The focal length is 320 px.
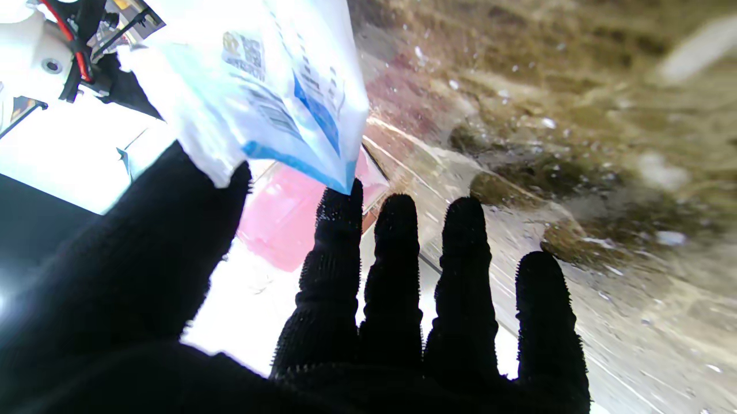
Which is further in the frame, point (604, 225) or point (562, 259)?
point (562, 259)

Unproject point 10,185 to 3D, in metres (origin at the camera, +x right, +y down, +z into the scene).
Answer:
(-3.165, -0.233, 2.682)

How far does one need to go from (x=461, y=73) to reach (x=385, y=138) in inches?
3.34

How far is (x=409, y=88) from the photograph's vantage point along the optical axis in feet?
0.329

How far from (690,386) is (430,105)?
15.2 centimetres

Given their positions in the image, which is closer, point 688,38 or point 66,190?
point 688,38

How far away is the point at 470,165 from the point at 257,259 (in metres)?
0.159

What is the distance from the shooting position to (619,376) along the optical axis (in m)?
0.194

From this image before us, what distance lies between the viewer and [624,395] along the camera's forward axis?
22.8cm

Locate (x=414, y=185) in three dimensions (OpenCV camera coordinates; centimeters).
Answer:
(2.5, -1.6, 18.9)

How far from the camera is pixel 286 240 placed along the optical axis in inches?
8.54

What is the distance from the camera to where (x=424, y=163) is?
14.7 centimetres

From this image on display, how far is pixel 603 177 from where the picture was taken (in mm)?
68

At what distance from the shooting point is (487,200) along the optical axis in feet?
0.417

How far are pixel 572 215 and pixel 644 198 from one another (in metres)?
0.026

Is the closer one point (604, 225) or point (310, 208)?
point (604, 225)

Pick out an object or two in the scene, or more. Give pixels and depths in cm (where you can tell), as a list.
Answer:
- bottle (281, 224): 21.4 cm
- bag (258, 86)

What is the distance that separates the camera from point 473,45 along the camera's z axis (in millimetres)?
66
